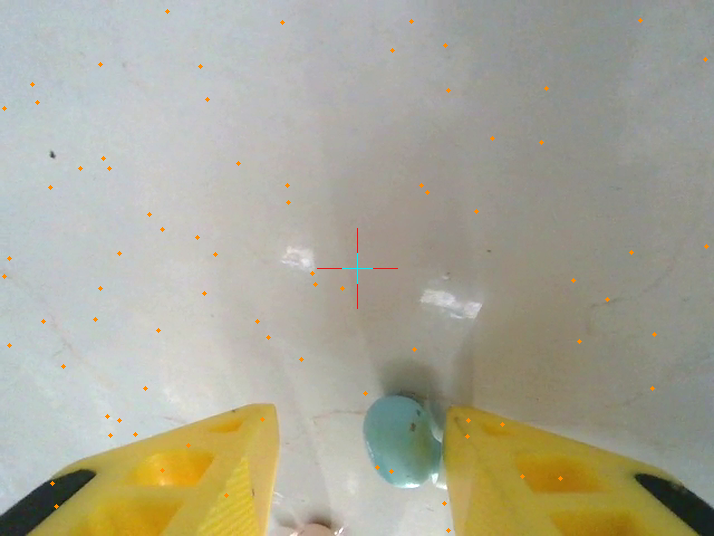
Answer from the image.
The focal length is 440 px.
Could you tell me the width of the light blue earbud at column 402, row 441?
Best guess: 1.5 cm.

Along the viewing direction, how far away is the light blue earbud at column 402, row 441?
It's roughly 9.2 cm from the lens.

